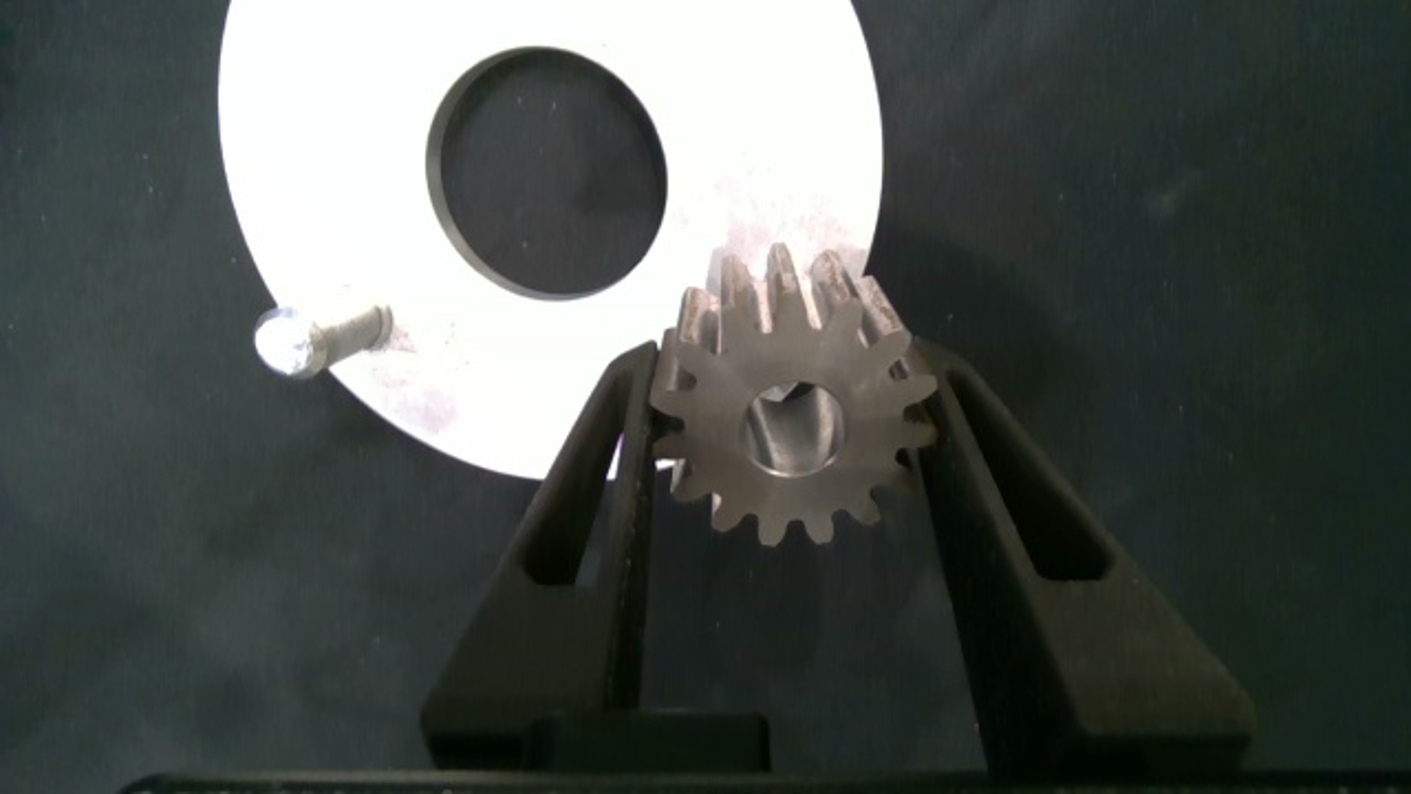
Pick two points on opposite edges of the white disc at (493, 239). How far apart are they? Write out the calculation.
Real size ~ 13.3 cm
Edge pixels: (245, 239), (869, 239)
Size in pixels = 869 - 245 = 624 px
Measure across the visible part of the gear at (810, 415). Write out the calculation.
Real size ~ 4.0 cm
Edge pixels: (678, 323), (904, 480)
Size in pixels = sqrt((904 - 678)**2 + (480 - 323)**2) = 275 px
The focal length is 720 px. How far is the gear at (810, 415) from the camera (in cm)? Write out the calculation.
Depth = focal length * real size / size in pixels = 720 * 4.0 / 275 = 10.5 cm
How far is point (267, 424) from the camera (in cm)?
18.0
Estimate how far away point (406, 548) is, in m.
0.190
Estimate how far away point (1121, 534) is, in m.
0.176
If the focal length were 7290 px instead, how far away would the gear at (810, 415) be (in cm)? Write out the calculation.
Depth = focal length * real size / size in pixels = 7290 * 4.0 / 275 = 106.0 cm
